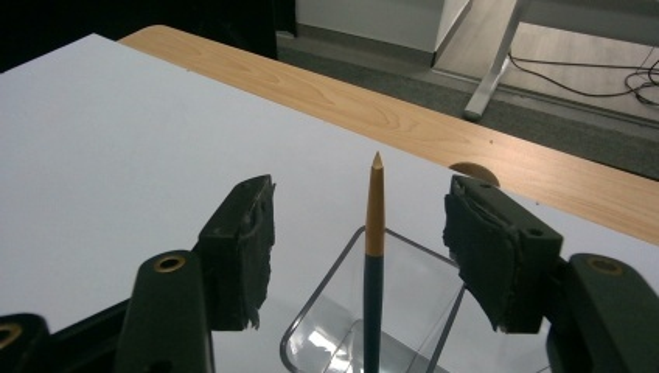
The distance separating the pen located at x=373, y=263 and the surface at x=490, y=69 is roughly 1661 millimeters.
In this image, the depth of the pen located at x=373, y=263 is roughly 133 millimeters.
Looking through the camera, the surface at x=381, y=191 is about 119 millimeters away.
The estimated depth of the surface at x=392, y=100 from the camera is 402 millimeters.
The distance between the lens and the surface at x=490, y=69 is 1524 millimeters.
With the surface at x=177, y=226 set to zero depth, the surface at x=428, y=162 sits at 42 millimeters.
